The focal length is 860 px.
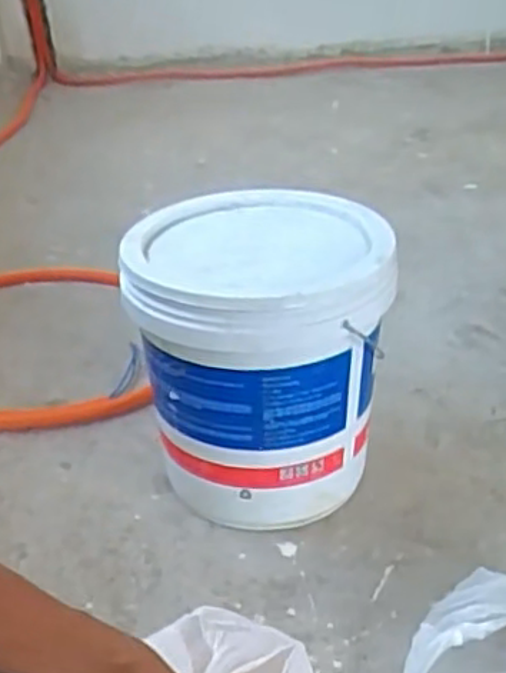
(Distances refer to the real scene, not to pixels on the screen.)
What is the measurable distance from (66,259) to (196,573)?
0.949 metres

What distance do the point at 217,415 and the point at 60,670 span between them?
1.644ft

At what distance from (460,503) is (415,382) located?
0.287 meters

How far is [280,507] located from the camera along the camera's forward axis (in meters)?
1.024

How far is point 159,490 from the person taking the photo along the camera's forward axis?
110.2 cm

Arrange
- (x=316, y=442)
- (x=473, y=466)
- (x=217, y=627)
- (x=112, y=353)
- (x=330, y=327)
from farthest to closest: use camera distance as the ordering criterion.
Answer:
(x=112, y=353), (x=473, y=466), (x=316, y=442), (x=330, y=327), (x=217, y=627)

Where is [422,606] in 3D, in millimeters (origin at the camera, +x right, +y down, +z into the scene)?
(186, 297, 920)

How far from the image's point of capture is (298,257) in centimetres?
95.2

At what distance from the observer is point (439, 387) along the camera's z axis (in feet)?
4.325

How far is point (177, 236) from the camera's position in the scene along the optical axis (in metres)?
1.029

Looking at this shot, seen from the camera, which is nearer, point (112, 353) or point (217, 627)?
point (217, 627)

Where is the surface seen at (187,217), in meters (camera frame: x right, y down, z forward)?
(-0.080, -0.143, 1.071)

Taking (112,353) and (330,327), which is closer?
(330,327)

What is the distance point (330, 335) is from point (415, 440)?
1.126 feet

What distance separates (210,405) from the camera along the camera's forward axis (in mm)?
944

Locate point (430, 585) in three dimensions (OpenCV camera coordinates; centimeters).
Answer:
(20.0, 28.0, 94.7)

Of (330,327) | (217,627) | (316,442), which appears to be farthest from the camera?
(316,442)

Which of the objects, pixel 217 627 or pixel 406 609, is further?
pixel 406 609

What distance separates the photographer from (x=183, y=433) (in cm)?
99.9

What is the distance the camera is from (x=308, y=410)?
0.950 metres

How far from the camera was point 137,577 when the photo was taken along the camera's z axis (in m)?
0.967

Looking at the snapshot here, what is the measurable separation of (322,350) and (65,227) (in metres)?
1.152

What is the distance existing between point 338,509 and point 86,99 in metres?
2.038
